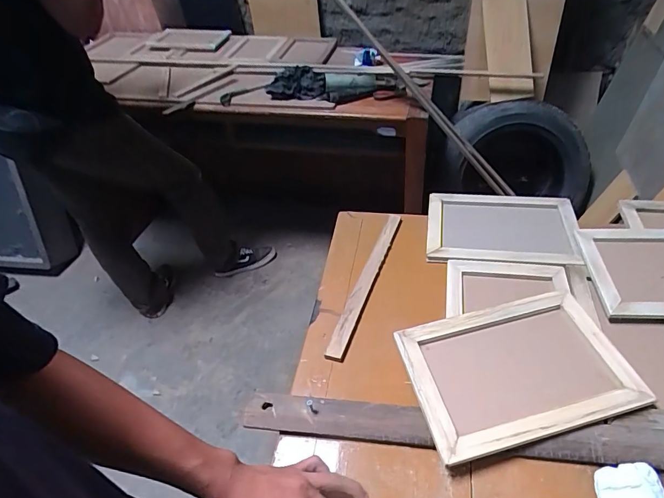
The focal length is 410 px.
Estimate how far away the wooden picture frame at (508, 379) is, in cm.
57.7
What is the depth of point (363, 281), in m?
0.72
